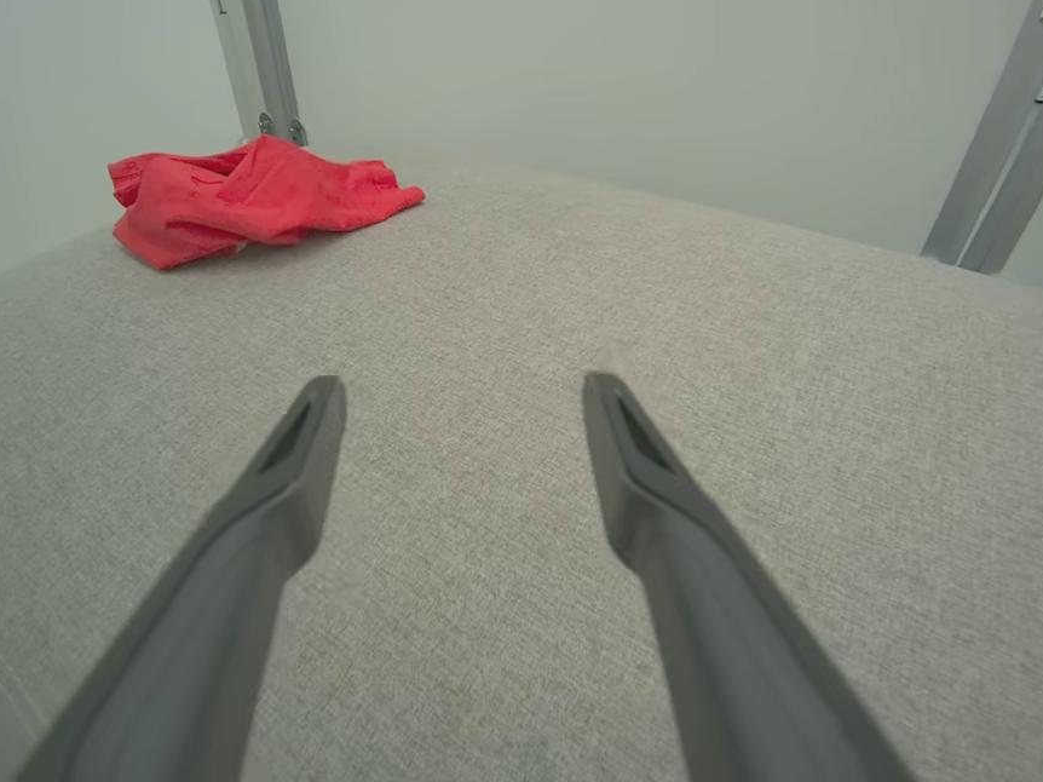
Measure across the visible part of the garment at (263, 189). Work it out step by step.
True size ≈ 19.0 cm
Endpoints: (119, 218), (385, 166)
Size in pixels = √((385 - 119)² + (218 - 166)²) = 271 px
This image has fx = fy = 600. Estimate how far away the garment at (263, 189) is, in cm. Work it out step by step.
Depth = focal length × true size / size in pixels = 600 × 19.0 / 271 = 42.1 cm
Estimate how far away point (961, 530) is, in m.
0.208
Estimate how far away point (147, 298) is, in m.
0.376
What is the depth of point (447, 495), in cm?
24.1
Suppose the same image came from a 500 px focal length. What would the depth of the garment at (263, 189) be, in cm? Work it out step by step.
Depth = focal length × true size / size in pixels = 500 × 19.0 / 271 = 35.1 cm
